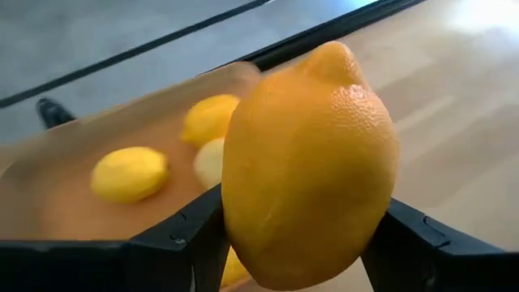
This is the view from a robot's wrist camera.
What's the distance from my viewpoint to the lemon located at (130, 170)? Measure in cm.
23
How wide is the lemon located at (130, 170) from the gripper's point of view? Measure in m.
0.07
